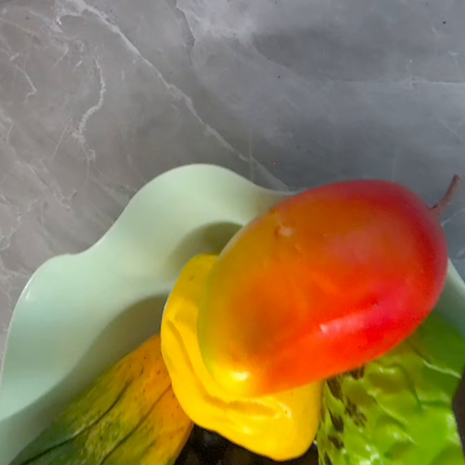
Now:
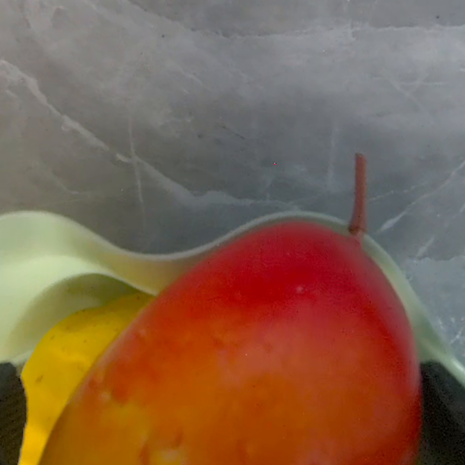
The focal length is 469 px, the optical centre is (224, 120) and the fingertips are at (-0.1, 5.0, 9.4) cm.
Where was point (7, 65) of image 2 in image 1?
[174, 88]
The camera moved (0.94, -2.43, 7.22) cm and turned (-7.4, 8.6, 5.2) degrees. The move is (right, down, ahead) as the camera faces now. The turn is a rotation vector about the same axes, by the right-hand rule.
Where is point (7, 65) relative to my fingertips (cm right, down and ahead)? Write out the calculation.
Match in image 1: (174, 88)
Lens distortion: small
With the camera's turn undone = (174, 88) rotated by (7.4, -8.6, -5.2) degrees = (94, 33)
Parallax in x = 94 - 7 = 87 px
Pixels from centre = 94 - 224 = -130 px
Depth = (focal length * move right - pixels from centre * move ahead) / parallax = (469 * 0.94 - (-130) * 7.22) / 87 = (440.86 - (-938.6)) / 87 = 1379.46 / 87 = 15.9 cm
Right of the camera: about -7.3 cm
Down from the camera: about -1.7 cm
From the fingertips = (right, down, depth) - fingertips = (-7.3, -1.7, 15.9) - (-0.1, 5.0, 9.4) = (-7.2, -6.7, 6.5) cm
Is that point where the fingertips would close? no
